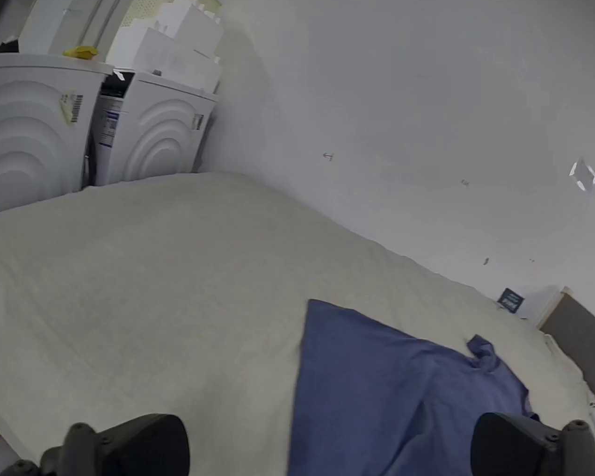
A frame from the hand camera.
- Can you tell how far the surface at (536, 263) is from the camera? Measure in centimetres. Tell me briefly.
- The surface at (536, 263) sits 109.6 centimetres from the camera.
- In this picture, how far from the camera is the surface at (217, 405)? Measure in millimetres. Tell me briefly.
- From the lens, the surface at (217, 405) is about 242 millimetres away.
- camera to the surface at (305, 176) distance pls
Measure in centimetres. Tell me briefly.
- From the viewpoint of this photo, the surface at (305, 176) is 129.2 centimetres away.
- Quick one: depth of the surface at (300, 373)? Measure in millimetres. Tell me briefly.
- Measured from the camera, the surface at (300, 373) is 325 millimetres away.
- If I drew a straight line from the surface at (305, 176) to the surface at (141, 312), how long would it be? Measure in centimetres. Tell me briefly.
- The surface at (305, 176) and the surface at (141, 312) are 107.8 centimetres apart.
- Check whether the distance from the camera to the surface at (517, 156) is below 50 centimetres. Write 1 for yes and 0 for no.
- 0
